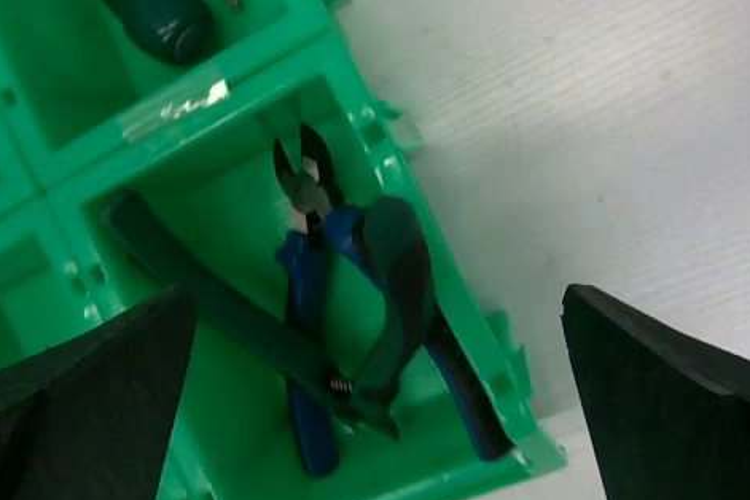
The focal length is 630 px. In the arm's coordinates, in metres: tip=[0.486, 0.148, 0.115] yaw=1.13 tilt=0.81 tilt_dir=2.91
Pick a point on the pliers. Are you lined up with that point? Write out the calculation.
Pliers: pixel (389, 265)
Spot straight below the gripper: (396, 286)
Error right in the image ≈ -0.001 m
Error up in the image ≈ 0.006 m
Image right, in the arm's axes = (cos(yaw), sin(yaw)) = (cos(1.13), sin(1.13)) = (0.427, 0.904)
Image up, in the arm's axes = (-sin(yaw), cos(yaw)) = (-0.904, 0.427)
Move = error right * image right + error up * image up = -0.001 * (0.427, 0.904) + 0.006 * (-0.904, 0.427) = (-0.006, 0.002) m
New position = tip + move = (0.486, 0.148) + (-0.006, 0.002) = (0.480, 0.150) m
Length of the move = sqrt((-0.006)^2 + 0.002^2) = 0.006 m
Lined up (within 0.02 m)? 0.006 < 0.02, so yes
